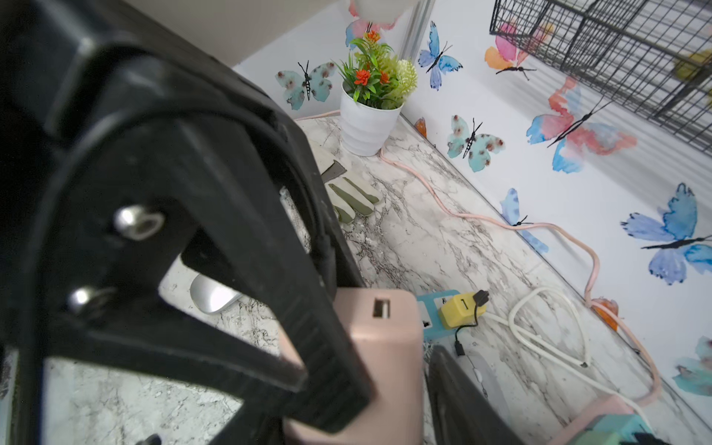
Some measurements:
How much is the distance from pixel (382, 121) to pixel (409, 243)?
(a) 10.5 centimetres
(b) 22.1 centimetres
(c) 4.9 centimetres
b

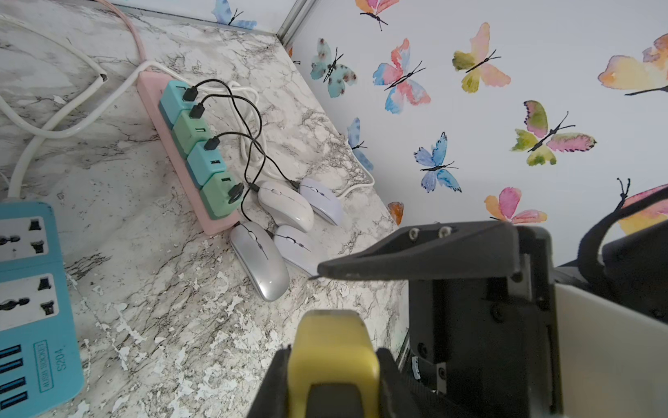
How much is the distance from pixel (186, 228) to pixel (305, 347)?
(a) 48.7 centimetres
(b) 32.2 centimetres
b

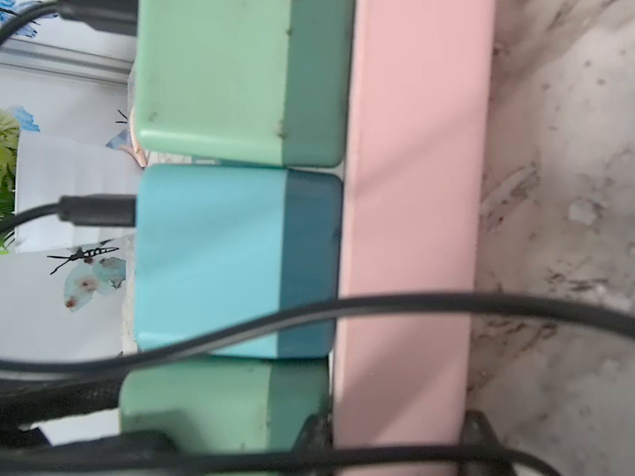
How much is the distance from pixel (31, 84) to pixel (350, 248)?
(a) 235.7 centimetres
(b) 411.0 centimetres
(c) 77.5 centimetres
(d) 135.1 centimetres
c

